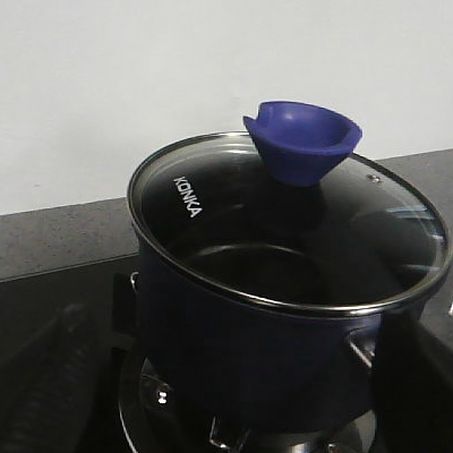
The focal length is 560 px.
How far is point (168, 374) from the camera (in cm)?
27.7
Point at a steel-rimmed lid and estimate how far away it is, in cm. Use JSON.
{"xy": [186, 204], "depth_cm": 28.2}
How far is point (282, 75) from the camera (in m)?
0.58
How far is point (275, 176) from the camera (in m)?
0.28
